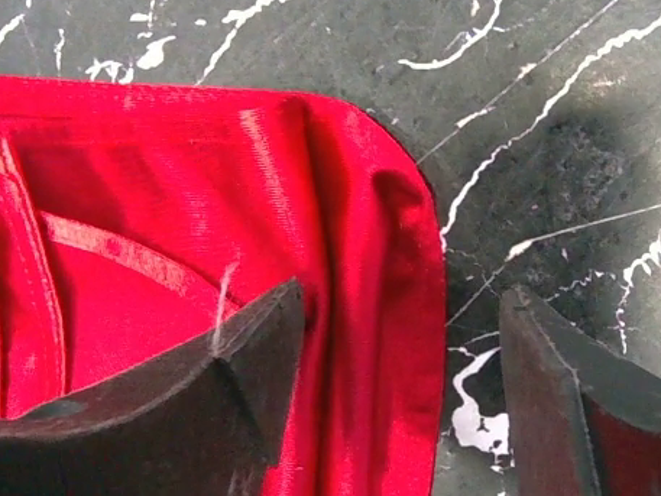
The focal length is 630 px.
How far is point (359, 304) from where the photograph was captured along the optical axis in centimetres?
15.9

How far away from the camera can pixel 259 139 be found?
16.4 centimetres

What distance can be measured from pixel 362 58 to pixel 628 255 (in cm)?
8.0

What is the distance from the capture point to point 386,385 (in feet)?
0.536

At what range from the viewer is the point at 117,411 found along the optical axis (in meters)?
0.080

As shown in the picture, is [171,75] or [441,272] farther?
[171,75]

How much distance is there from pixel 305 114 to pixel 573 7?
0.070 metres

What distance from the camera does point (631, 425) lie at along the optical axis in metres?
0.059

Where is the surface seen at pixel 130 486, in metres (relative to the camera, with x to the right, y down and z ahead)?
(-0.020, 0.025, 0.070)

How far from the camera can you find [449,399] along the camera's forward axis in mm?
160

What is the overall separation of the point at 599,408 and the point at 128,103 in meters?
0.153

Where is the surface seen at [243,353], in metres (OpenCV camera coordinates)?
(-0.014, 0.018, 0.109)

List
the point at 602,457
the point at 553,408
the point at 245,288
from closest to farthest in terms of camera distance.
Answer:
1. the point at 602,457
2. the point at 553,408
3. the point at 245,288

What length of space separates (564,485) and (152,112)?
0.142 metres

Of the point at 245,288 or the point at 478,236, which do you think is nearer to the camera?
the point at 478,236

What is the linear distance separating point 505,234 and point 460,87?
0.037 metres

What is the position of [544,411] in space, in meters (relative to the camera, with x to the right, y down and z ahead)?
(0.034, 0.026, 0.095)

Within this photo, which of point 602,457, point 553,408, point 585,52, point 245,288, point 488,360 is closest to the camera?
point 602,457

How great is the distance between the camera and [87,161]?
0.609ft

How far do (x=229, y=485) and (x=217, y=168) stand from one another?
0.092 meters

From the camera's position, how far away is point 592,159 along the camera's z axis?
13.7 centimetres

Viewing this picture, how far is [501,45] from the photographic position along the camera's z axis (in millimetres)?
142
